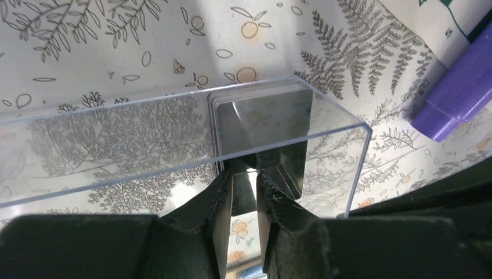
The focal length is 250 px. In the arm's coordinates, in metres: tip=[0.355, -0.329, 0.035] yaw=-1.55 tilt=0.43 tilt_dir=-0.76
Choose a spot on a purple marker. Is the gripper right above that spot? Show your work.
Purple marker: at (460, 96)
Where the gripper would land: (243, 173)
Offset right in the picture ≈ 0.152 m
Offset up in the picture ≈ 0.033 m
Picture right, in the arm's axes = (cos(yaw), sin(yaw)) = (cos(-1.55), sin(-1.55)) = (0.021, -1.000)
Picture up, in the arm's axes = (-sin(yaw), cos(yaw)) = (1.000, 0.021)
Move = offset right × picture right + offset up × picture up = 0.152 × (0.021, -1.000) + 0.033 × (1.000, 0.021) = (0.036, -0.151) m
Goal = tip + move = (0.355, -0.329) + (0.036, -0.151) = (0.391, -0.480) m
Distance to move = √(0.036² + (-0.151)²) = 0.155 m
Lined up (within 0.02 m)? 0.155 ≥ 0.02, so no
